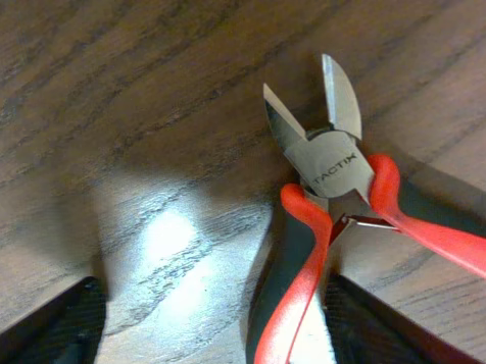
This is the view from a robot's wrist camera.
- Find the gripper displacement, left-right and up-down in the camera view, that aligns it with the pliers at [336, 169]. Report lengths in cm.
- right by 3 cm, up by 4 cm
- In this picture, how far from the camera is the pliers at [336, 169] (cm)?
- around 7 cm
